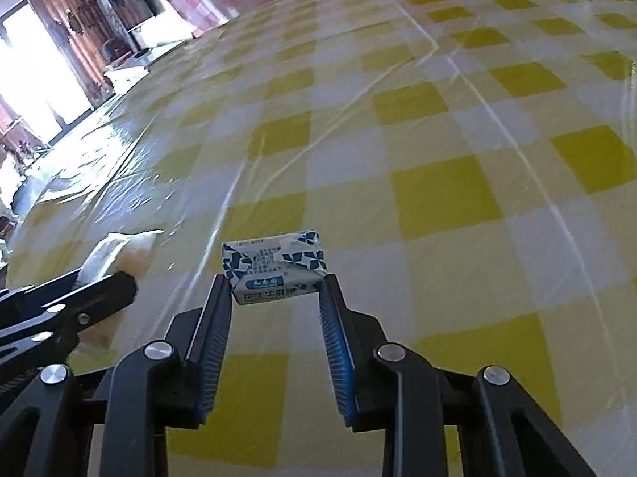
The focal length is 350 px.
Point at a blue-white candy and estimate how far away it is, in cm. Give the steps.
Position in the image: (274, 266)
Endpoints: (225, 275), (324, 260)
Apparent span = √((324 - 225)² + (275 - 260)²) = 100 px
True span ≈ 3.6 cm
Depth = focal length · true span / apparent span = 350 · 3.6 / 100 = 12.6 cm
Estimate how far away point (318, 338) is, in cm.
14.9
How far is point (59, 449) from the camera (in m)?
0.046
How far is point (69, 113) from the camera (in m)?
4.259
